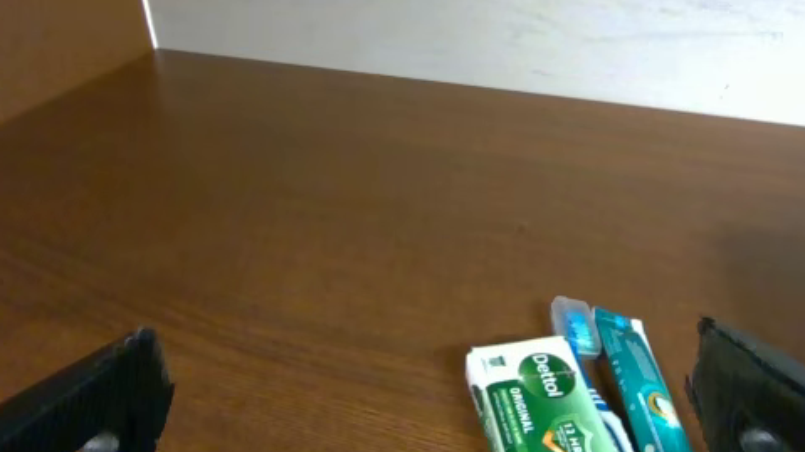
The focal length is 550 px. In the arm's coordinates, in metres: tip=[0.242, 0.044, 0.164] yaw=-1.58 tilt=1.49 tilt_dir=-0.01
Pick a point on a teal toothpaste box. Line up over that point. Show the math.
Teal toothpaste box: at (659, 436)
Where the gripper would land: below the picture
Error right in the picture ≈ 0.107 m
Error up in the picture ≈ 0.084 m
Picture right, in the arm's axes = (cos(yaw), sin(yaw)) = (cos(-1.58), sin(-1.58)) = (-0.009, -1.000)
Picture up, in the arm's axes = (-sin(yaw), cos(yaw)) = (1.000, -0.009)
Move = error right * picture right + error up * picture up = 0.107 * (-0.009, -1.000) + 0.084 * (1.000, -0.009) = (0.083, -0.108) m
Target = tip + move = (0.242, 0.044) + (0.083, -0.108) = (0.325, -0.064) m
Distance to move = sqrt(0.083^2 + (-0.108)^2) = 0.136 m
Lined up before the move (within 0.02 m)? 0.136 >= 0.02, so no
